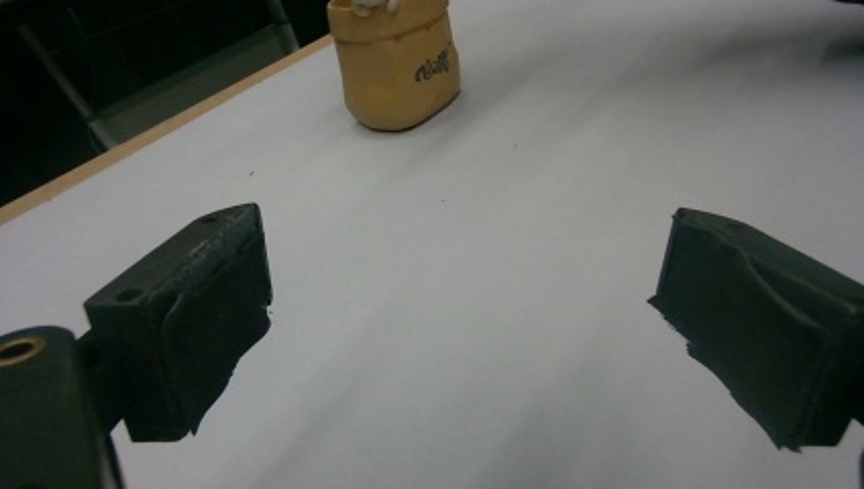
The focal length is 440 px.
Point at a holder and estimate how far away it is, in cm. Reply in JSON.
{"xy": [396, 66], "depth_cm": 26.9}
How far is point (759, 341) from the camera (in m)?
0.069
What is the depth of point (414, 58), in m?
0.272
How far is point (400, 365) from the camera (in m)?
0.165
